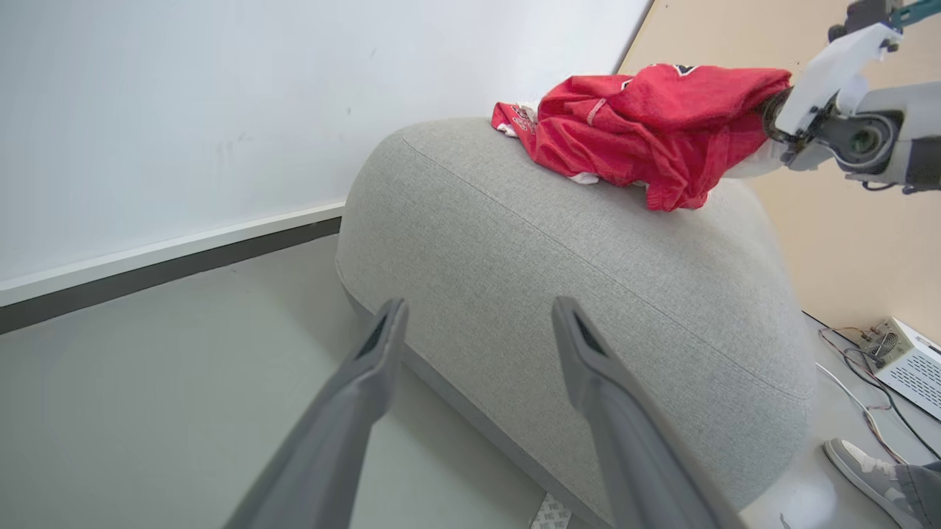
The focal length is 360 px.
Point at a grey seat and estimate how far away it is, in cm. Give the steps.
Location: (574, 278)
Opposite edges: (407, 127), (788, 464)
Span in the image = √((788 − 407)² + (464 − 127)²) = 509 px
Physical span ≈ 50.4 cm
Distance from the camera = focal length × physical span ÷ span in the image = 360 × 50.4 ÷ 509 = 35.6 cm
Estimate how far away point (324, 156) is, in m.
0.62
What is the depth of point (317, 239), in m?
0.71
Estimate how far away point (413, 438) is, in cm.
48.1
